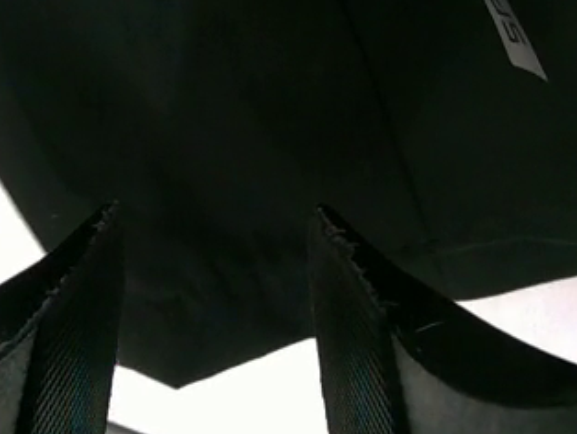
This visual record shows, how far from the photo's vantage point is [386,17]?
162 mm

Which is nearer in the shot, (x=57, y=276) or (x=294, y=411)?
(x=57, y=276)

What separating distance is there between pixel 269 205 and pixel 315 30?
0.049 metres

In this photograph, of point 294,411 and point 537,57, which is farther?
point 294,411

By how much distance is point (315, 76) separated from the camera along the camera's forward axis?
17.1 cm

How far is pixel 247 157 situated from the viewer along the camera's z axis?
0.184m

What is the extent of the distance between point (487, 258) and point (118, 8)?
114 millimetres

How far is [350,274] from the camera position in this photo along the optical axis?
0.120 metres

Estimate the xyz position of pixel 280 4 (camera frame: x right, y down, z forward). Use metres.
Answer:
(-0.002, -0.048, 0.161)

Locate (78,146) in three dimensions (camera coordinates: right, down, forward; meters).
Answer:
(-0.057, -0.019, 0.190)

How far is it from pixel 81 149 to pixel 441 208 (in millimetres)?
96

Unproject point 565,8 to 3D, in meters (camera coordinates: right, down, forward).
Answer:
(0.057, -0.043, 0.154)

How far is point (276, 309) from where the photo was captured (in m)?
0.212

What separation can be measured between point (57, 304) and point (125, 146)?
96mm

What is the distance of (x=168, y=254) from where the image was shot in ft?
0.673

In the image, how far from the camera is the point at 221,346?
0.222m

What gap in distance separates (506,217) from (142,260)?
0.328 ft

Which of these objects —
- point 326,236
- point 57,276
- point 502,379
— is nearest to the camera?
point 502,379

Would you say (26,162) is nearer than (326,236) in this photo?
No

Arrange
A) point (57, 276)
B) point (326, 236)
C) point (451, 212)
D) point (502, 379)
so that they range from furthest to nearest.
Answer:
point (451, 212), point (326, 236), point (57, 276), point (502, 379)

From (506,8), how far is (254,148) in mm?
66

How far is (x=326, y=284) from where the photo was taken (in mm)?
141

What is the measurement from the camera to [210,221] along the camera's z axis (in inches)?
7.77
